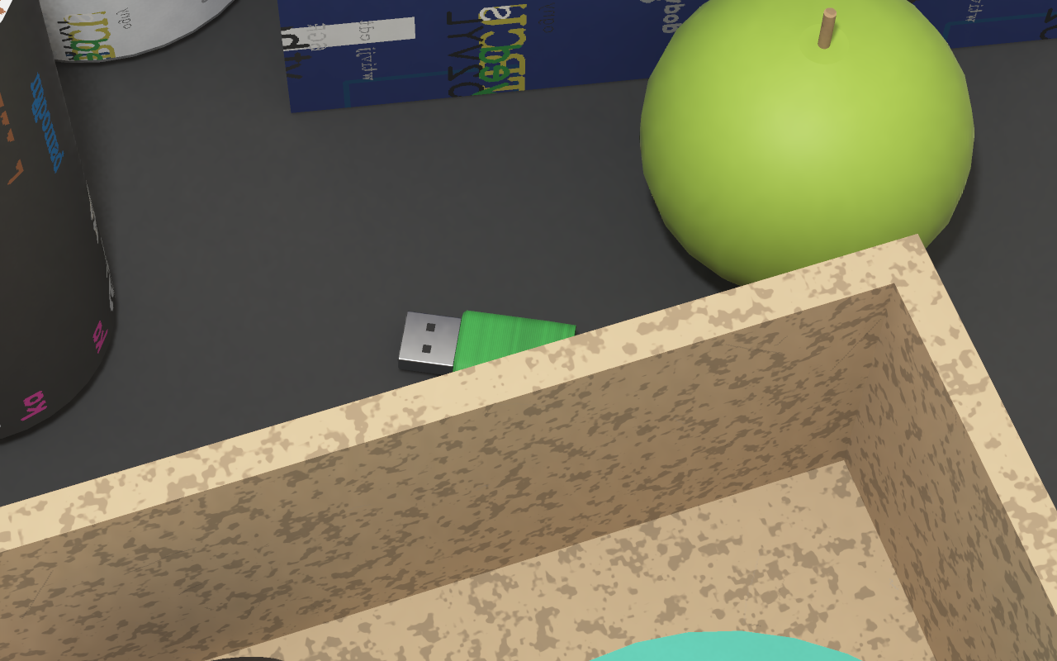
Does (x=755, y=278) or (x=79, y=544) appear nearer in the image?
(x=79, y=544)

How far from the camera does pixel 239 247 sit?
53.3cm

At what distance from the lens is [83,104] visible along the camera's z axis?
55.1 centimetres

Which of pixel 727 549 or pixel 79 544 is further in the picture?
pixel 727 549

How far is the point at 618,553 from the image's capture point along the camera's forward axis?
1.623 feet

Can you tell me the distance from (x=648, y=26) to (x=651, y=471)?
113 millimetres

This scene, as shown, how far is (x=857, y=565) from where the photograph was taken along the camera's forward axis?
0.49 meters

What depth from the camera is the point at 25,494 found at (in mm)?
503

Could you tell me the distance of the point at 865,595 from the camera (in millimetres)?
491

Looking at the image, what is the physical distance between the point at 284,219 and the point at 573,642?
0.12 m

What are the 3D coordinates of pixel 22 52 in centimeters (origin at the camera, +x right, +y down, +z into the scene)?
(-8.7, -4.8, 42.1)

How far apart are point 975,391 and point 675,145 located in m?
0.09

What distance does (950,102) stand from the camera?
490 mm

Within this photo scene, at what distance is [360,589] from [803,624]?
0.09 m

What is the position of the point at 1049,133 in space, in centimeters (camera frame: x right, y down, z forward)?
(11.8, -4.5, 55.1)

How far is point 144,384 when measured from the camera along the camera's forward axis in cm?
51.6

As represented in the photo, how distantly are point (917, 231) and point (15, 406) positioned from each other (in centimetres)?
18.6

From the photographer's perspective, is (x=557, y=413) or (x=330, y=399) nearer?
(x=557, y=413)

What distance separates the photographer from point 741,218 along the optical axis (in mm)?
486

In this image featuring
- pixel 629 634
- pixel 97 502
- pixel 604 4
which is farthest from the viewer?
pixel 604 4

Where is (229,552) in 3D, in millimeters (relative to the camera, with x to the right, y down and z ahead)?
(-54, 40, 445)

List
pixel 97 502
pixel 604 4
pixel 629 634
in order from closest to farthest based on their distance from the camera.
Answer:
pixel 97 502
pixel 629 634
pixel 604 4

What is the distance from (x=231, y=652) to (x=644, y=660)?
12.2cm
